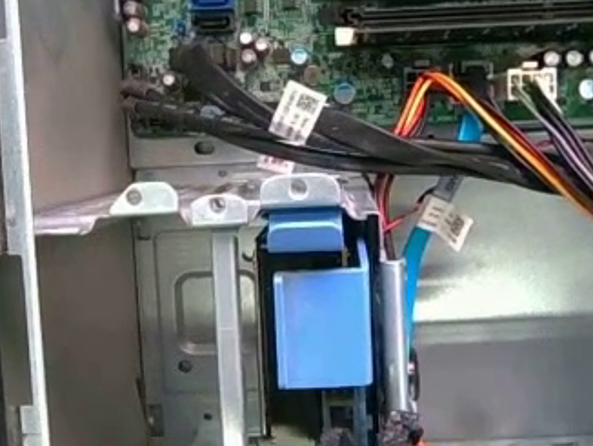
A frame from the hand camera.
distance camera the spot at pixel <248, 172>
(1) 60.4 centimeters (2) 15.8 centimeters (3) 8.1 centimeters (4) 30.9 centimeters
(4) 30.9 centimeters
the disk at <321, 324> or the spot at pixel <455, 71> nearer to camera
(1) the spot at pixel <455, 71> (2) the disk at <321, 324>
(2) the disk at <321, 324>
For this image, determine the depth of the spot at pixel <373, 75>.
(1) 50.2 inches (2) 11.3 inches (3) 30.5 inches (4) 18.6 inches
(2) 11.3 inches
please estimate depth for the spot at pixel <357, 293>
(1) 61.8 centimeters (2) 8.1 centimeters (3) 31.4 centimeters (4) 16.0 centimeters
(4) 16.0 centimeters
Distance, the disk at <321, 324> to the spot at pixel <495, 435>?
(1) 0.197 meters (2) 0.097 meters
(1) 0.197 meters
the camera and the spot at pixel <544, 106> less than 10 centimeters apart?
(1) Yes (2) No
(2) No
